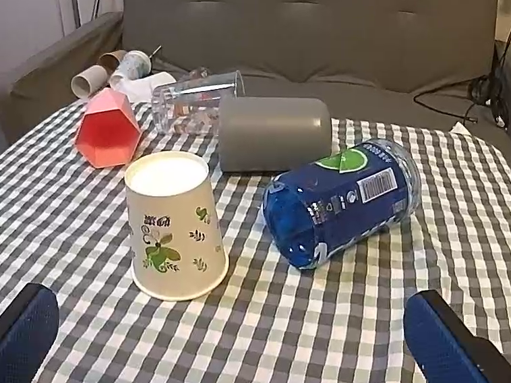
Q1. Which horizontal direction should the blue bottle be moved so that it is in the centre of the image, not off to one side?
A1. left

Q2. For grasp planning: is the width of the blue bottle less than 3 centimeters? Reply YES or NO.
A2. NO.

Q3. Compared with the paper cup, is the blue bottle on the right or the left in the picture?
A3. right

Q4. In terms of width, is the paper cup smaller than 10 centimeters? Reply YES or NO.
A4. YES.

